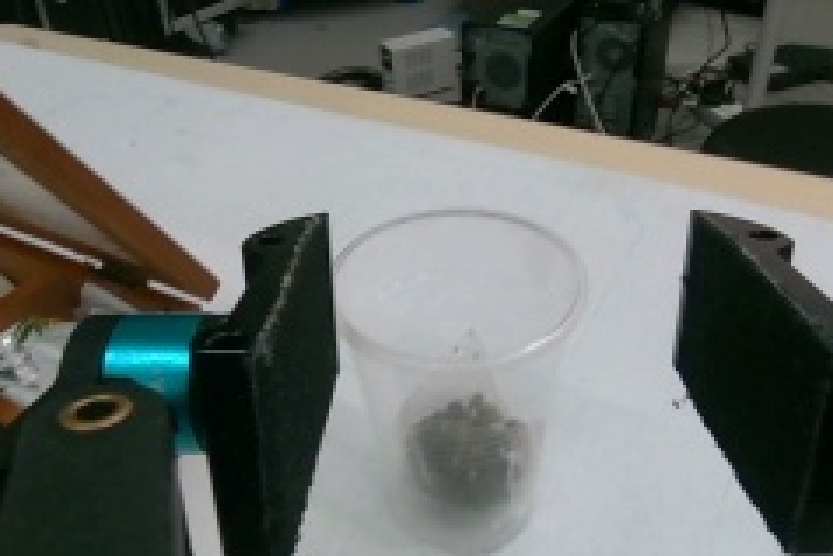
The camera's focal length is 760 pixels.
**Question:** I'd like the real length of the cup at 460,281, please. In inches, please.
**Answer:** 3.9 in.

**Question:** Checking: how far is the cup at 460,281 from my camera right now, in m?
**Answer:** 0.235 m.

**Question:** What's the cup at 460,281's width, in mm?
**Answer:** 54 mm.

